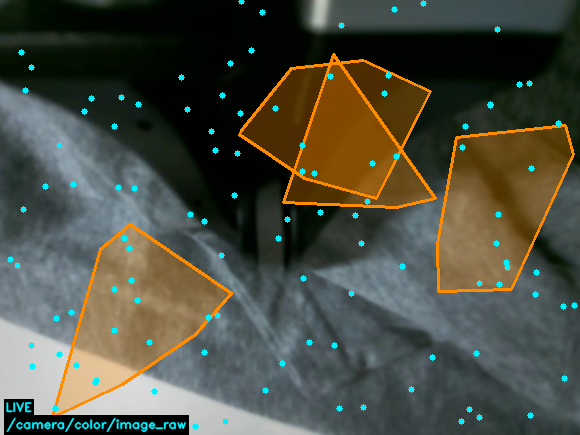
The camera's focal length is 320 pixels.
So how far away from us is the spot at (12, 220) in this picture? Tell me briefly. The camera is 14.1 centimeters from the spot at (12, 220).
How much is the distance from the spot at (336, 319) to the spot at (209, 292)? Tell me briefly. approx 5.6 centimeters
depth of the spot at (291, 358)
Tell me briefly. The camera is 13.6 centimeters from the spot at (291, 358).
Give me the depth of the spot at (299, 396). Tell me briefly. Roughly 14.1 centimeters from the viewpoint.
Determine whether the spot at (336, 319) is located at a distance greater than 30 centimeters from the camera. nope
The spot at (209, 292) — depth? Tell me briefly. Around 14.0 centimeters.
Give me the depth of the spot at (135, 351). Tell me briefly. Close to 14.6 centimeters.
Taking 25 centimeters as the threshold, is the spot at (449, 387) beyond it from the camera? nope
